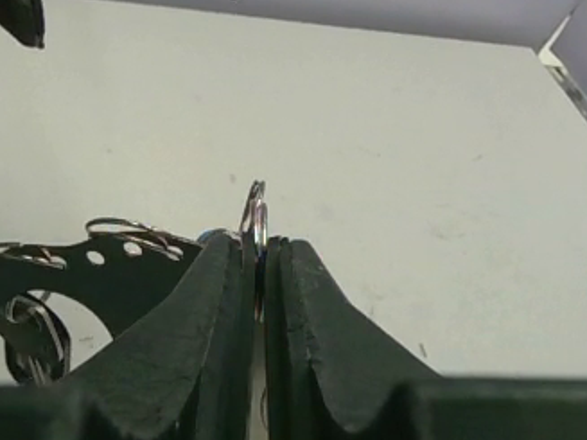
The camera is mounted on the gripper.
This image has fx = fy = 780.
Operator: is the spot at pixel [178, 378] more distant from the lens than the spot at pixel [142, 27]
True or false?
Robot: False
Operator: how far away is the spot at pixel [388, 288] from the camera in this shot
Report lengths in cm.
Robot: 59.7 centimeters
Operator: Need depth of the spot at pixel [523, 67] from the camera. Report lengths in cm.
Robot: 91.6 centimeters
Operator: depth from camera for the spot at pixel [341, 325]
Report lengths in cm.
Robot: 10.1 centimeters
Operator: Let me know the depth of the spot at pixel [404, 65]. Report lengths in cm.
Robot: 82.5 centimeters
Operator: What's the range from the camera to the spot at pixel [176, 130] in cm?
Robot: 62.8 centimeters
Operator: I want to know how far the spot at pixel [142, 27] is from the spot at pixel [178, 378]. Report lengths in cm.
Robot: 66.3 centimeters
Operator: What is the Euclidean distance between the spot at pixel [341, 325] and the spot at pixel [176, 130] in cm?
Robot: 54.4 centimeters
